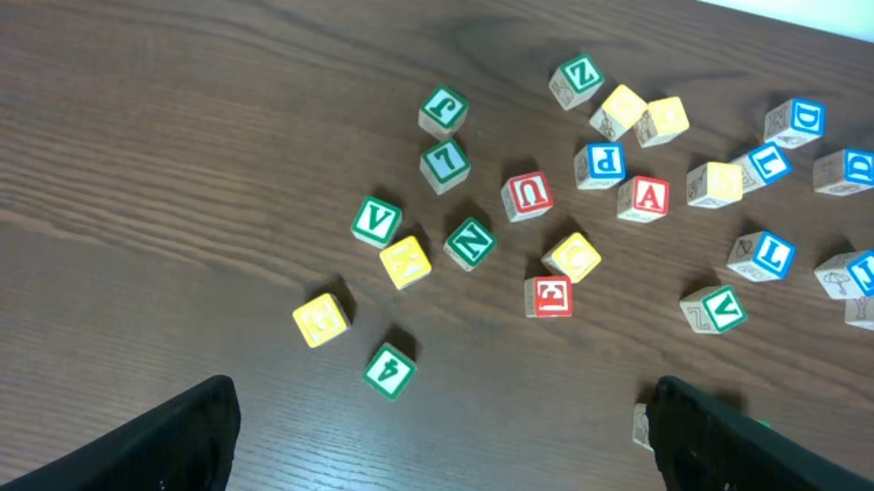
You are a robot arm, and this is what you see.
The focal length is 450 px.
To guard the pale yellow-faced cube at x=617, y=115 against a sideways collision with the yellow cube at x=404, y=261, on which side of the pale yellow-faced cube at x=617, y=115 should a bumper go, left or right?
left
A curtain drawn sideways across the camera's view hides the pale yellow-faced cube at x=617, y=115 sooner than the yellow cube at x=404, y=261. Was it drawn from the left or right?
right
